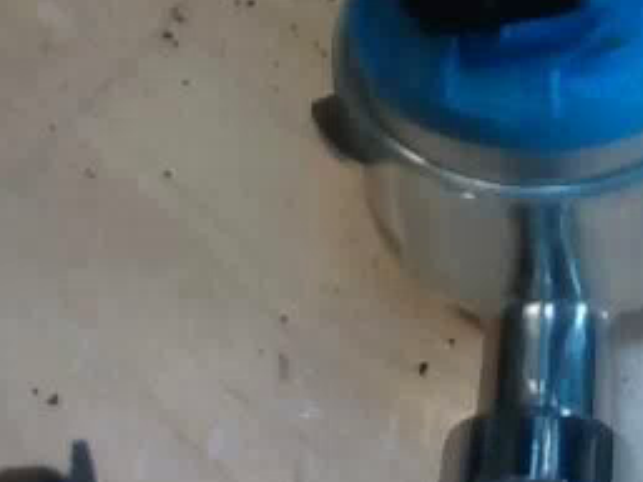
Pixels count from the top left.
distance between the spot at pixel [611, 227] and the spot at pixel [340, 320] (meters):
0.053
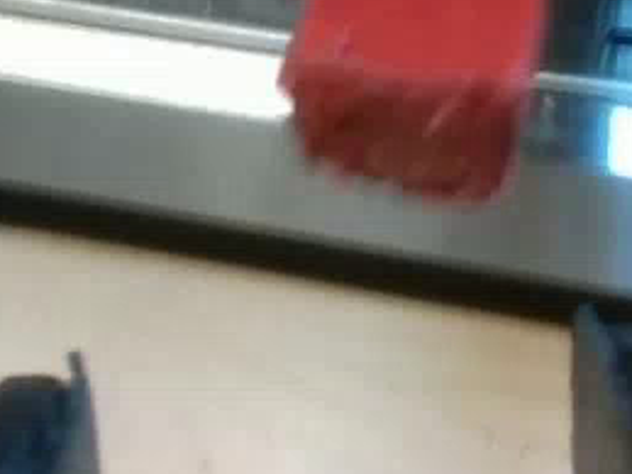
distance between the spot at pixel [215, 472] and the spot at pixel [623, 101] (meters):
0.105
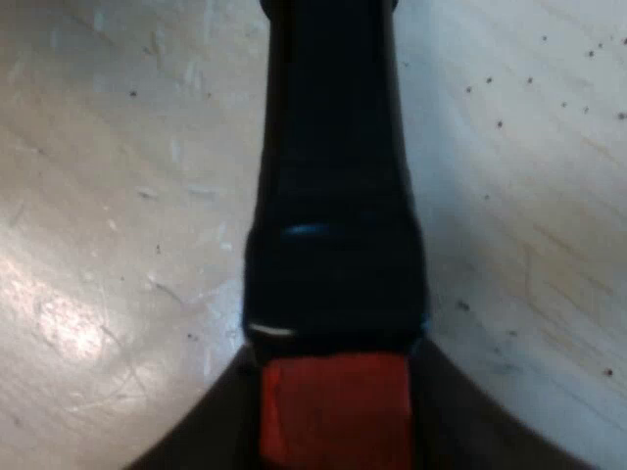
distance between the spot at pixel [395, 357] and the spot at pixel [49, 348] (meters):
0.081
